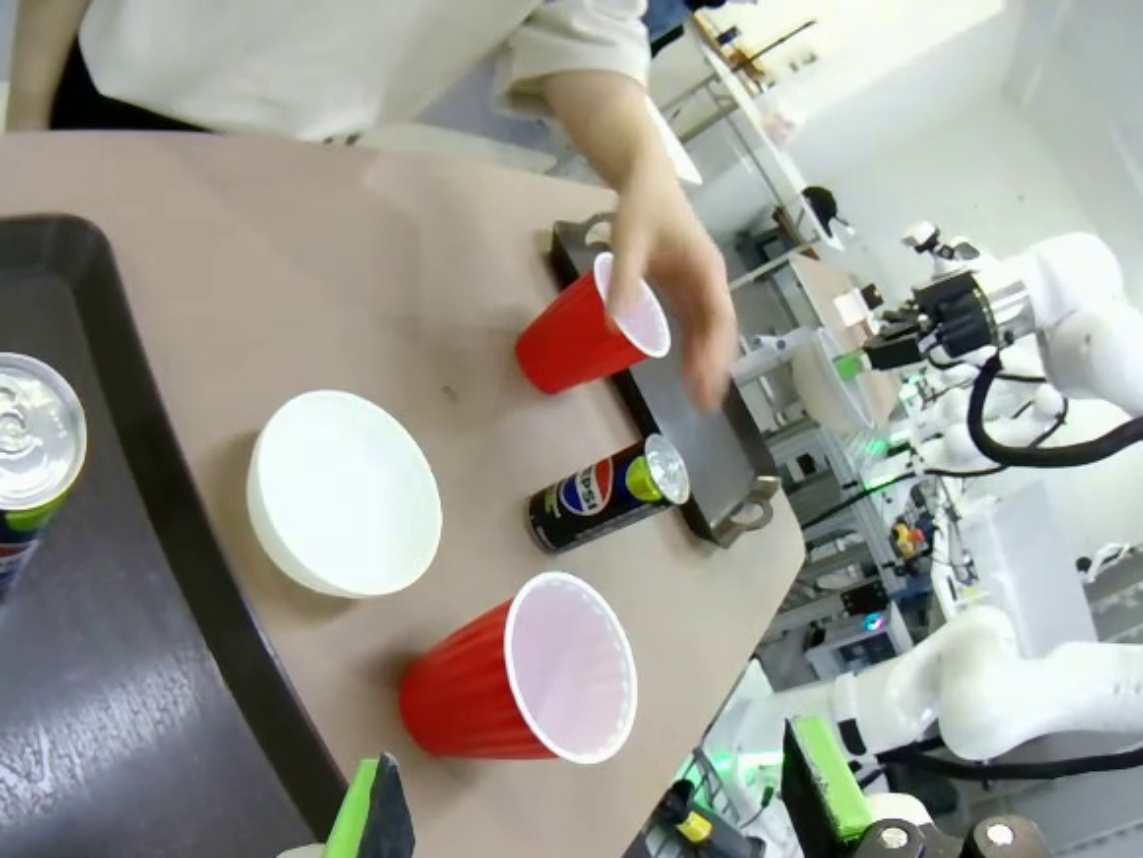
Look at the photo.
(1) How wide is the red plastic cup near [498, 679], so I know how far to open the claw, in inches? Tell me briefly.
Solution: Roughly 4.6 inches.
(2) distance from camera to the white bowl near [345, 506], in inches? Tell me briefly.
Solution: 13.7 inches or so.
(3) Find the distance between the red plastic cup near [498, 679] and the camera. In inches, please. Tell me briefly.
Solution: Somewhere near 12.7 inches.
